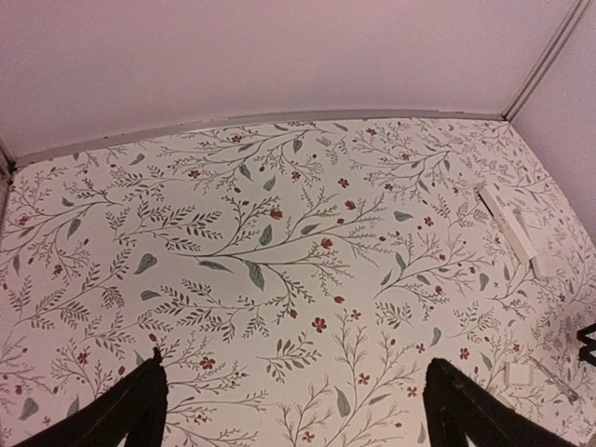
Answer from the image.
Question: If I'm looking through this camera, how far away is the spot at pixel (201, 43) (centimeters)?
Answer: 37.7

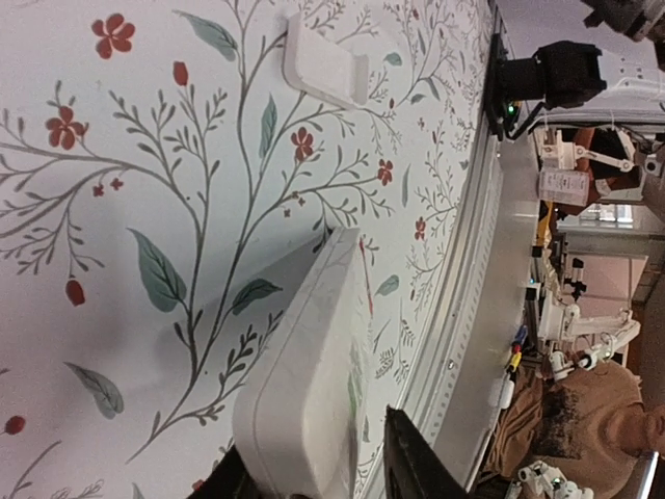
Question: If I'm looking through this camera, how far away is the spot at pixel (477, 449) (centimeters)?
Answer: 52.6

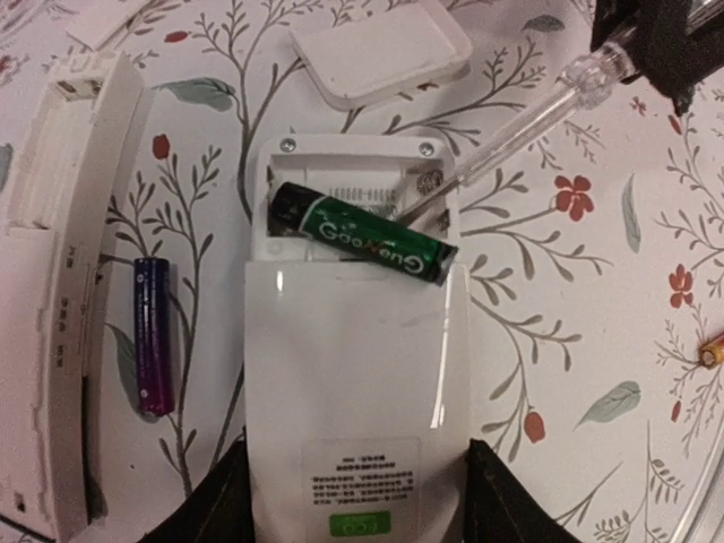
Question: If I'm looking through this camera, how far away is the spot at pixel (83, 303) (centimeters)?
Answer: 9.2

